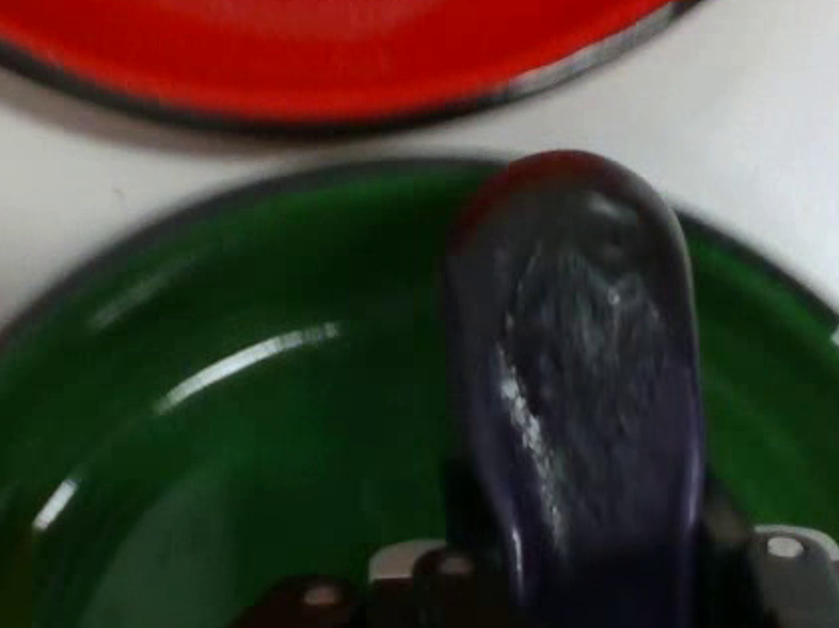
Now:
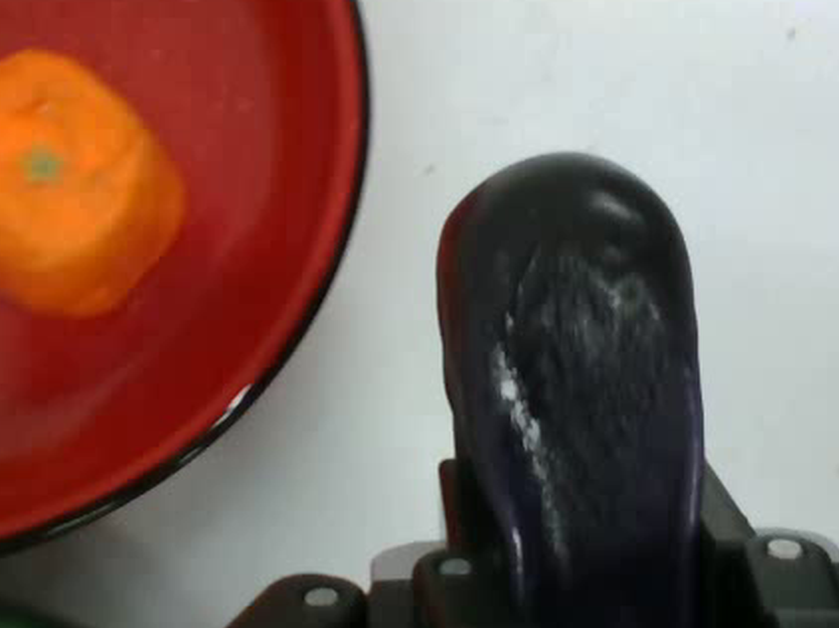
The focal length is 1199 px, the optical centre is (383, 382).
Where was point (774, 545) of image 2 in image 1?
on the gripper
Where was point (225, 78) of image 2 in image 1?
out of view
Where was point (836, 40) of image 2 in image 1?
out of view
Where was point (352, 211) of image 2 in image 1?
out of view
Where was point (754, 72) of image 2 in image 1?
out of view
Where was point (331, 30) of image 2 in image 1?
out of view
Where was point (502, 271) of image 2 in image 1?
moved
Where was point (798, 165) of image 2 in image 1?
out of view
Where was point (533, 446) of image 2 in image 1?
moved
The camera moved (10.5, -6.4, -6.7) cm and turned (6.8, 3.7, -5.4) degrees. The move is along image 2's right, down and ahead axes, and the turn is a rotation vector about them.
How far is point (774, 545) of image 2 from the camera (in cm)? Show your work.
Same point in image 1: it moves with the camera, so can't triangulate
Depth ≈ 15.5 cm
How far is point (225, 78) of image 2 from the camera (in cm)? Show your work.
Same point in image 1: out of view, so can't triangulate
Depth ≈ 33.1 cm
